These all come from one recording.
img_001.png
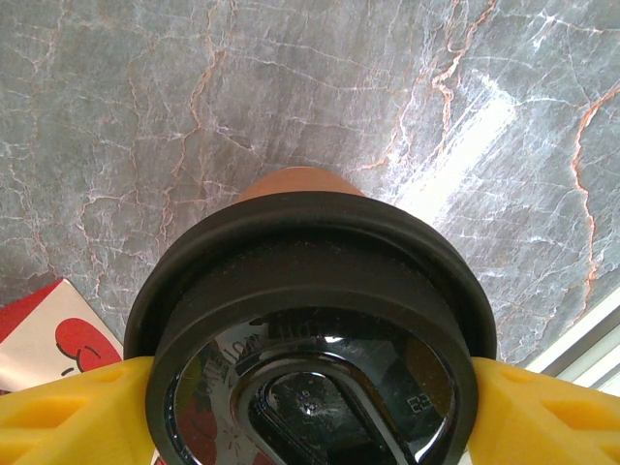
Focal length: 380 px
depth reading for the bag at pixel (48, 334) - 15.9 centimeters
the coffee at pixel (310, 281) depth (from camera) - 6.6 centimeters
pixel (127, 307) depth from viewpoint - 19.1 centimeters
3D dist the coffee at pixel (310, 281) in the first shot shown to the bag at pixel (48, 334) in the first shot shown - 14.8 centimeters
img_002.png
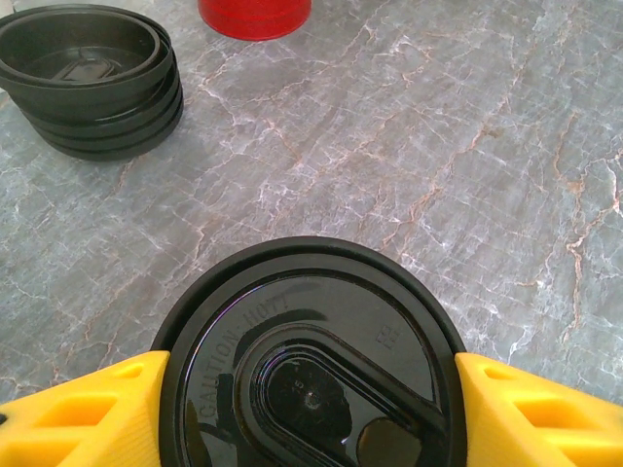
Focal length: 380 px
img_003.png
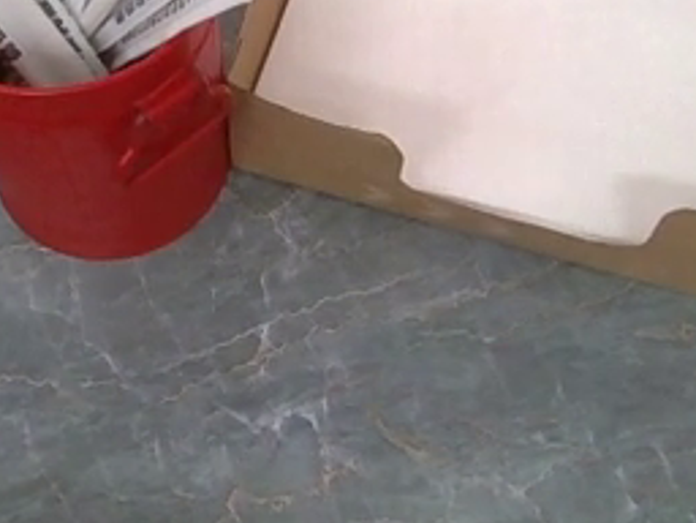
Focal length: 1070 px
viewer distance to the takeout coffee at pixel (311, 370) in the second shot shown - 9.0 centimeters
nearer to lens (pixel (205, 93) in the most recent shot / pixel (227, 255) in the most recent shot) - Pixel (205, 93) in the most recent shot
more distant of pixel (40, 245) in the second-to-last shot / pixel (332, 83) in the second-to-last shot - Pixel (332, 83) in the second-to-last shot
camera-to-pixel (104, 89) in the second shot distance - 17.9 centimeters
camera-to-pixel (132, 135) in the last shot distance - 30.1 centimeters
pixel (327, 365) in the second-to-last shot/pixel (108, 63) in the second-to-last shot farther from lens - Pixel (108, 63) in the second-to-last shot
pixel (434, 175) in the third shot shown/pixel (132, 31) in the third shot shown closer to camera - Pixel (132, 31) in the third shot shown
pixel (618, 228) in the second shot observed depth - 24.1 centimeters
